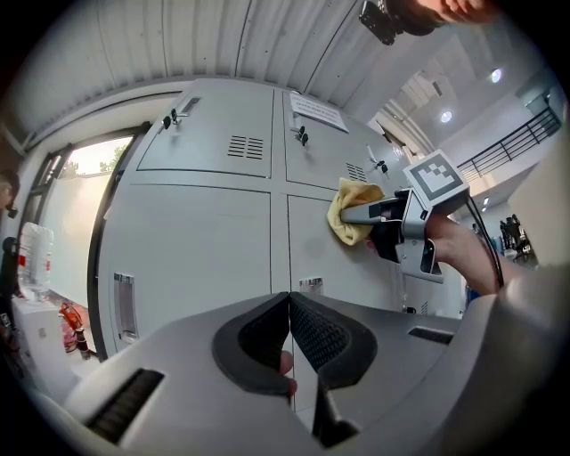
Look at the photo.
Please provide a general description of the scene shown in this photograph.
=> A wide-angle view shows a pale grey cabinet with several doors, vents and keys, standing beneath a corrugated ceiling. A hand-held gripper on the right presses a yellow cloth against the cabinet, while the jaws of another gripper appear in the foreground. A bright window or doorway is on the left, and an upper level with a dark railing is visible on the right.
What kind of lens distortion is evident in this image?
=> Strong fisheye distortion with dark corners.
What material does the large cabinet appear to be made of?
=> The cabinet appears to be made of painted metal.
The spot at (246, 240) — depth? Roughly is fine. Don't use digits.
=> nineteen centimetres
